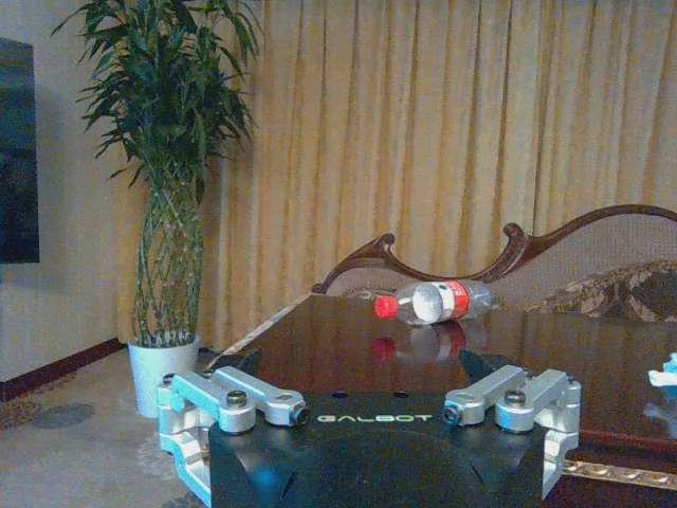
(1) Is the camera closer to the surface at [131, 474] than to the surface at [346, 374]? Return a boolean.
Solution: False
(2) Which sits in front relative to the camera, the surface at [605, 148] or the surface at [122, 205]?
Solution: surface at [605, 148]
(3) Work out how far the surface at [601, 357] is from the camera's viewpoint. In m, please.
Solution: 0.5
(4) Measure how far the surface at [605, 148] and the surface at [138, 153] are from each other. In m, please.
Solution: 2.4
(5) Find the distance between the surface at [102, 102] and the camera. In m, please.
Solution: 1.8
(6) I'd like the distance from the camera to the surface at [138, 153]. In m, please.
Solution: 1.9
